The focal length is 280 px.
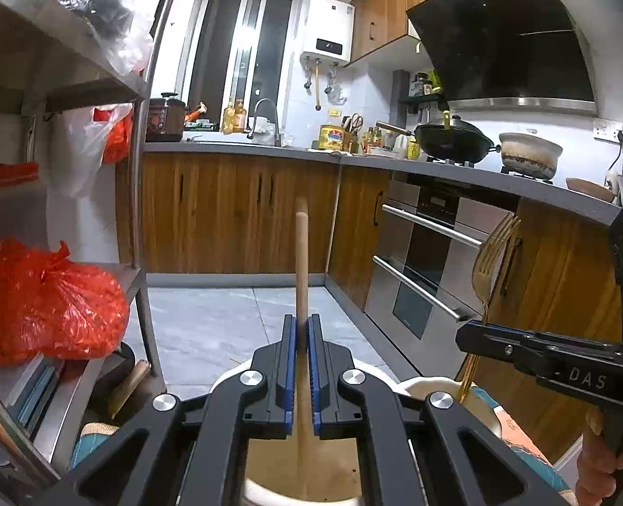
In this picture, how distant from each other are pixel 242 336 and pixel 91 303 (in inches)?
33.86

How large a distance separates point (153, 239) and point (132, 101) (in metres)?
0.97

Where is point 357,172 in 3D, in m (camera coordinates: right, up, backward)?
(0.225, 0.385, -1.289)

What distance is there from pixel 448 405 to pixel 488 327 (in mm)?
108

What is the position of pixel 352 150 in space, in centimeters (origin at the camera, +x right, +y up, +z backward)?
(27.9, 69.4, -178.2)

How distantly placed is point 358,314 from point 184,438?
1277mm

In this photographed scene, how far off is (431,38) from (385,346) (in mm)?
1507

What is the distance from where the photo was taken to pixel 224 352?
1.01 m

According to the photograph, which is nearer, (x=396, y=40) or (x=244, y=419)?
(x=244, y=419)

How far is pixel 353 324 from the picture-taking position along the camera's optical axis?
4.321ft

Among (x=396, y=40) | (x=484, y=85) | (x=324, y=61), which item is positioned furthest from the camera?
(x=324, y=61)

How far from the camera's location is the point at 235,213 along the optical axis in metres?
1.38

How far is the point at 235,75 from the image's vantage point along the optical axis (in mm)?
1692

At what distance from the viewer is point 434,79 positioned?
4.125 feet

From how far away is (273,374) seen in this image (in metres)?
0.08

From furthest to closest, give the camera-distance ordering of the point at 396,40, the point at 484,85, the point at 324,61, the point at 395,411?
the point at 324,61
the point at 396,40
the point at 484,85
the point at 395,411

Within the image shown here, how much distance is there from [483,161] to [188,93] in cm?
192.6

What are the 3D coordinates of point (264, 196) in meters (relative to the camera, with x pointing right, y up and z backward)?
(-0.242, 0.289, -1.397)

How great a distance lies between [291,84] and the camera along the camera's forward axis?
1723 mm

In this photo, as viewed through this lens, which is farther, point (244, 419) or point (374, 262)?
point (374, 262)

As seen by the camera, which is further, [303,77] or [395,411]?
[303,77]

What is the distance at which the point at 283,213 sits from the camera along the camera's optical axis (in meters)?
1.46

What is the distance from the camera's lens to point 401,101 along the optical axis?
5.253ft
